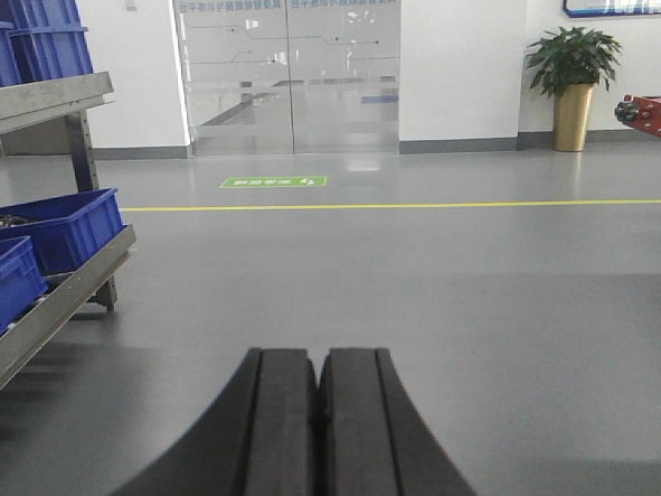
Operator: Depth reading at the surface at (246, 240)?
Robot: 2.91 m
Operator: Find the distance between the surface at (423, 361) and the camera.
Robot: 1.86 m
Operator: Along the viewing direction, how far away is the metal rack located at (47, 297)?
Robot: 1.45 m
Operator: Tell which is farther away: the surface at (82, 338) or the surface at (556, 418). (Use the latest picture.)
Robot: the surface at (82, 338)
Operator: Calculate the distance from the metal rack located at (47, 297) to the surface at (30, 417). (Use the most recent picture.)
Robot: 0.40 m
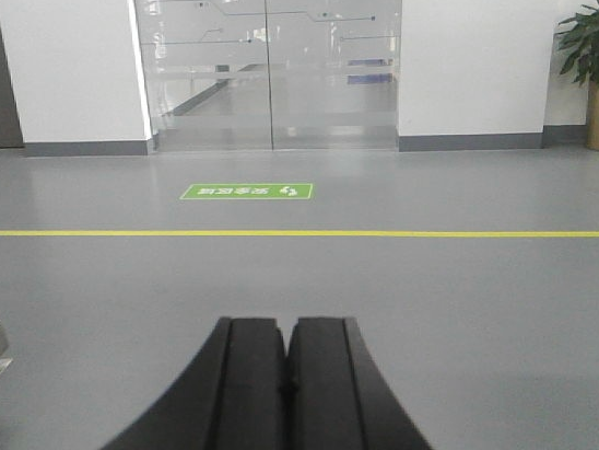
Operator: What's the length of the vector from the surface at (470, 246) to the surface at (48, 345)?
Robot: 1.61 m
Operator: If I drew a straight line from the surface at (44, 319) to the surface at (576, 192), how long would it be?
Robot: 2.51 m
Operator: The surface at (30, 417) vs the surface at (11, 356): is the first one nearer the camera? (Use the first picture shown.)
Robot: no
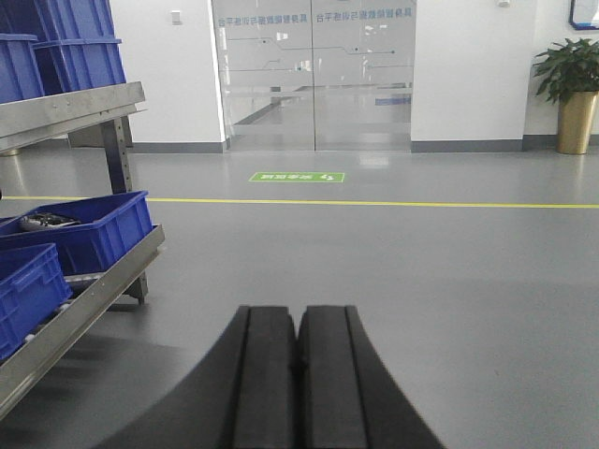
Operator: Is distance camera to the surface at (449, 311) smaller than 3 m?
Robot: yes
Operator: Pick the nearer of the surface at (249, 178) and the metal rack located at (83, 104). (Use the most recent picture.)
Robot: the metal rack located at (83, 104)
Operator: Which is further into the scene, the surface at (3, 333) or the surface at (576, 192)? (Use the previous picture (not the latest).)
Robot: the surface at (576, 192)
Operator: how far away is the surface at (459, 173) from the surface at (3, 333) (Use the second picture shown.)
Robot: 2.68 m
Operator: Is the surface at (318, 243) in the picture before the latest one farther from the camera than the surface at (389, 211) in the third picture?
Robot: no
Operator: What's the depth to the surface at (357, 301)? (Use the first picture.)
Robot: 2.24 m
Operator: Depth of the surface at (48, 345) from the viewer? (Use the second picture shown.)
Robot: 1.79 m
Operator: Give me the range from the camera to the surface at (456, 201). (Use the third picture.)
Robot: 3.08 m
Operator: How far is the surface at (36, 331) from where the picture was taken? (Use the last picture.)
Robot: 1.23 m
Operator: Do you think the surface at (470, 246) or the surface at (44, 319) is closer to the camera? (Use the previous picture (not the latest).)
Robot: the surface at (44, 319)
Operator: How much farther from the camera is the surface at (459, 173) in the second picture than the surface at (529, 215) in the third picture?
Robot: 0.56 m
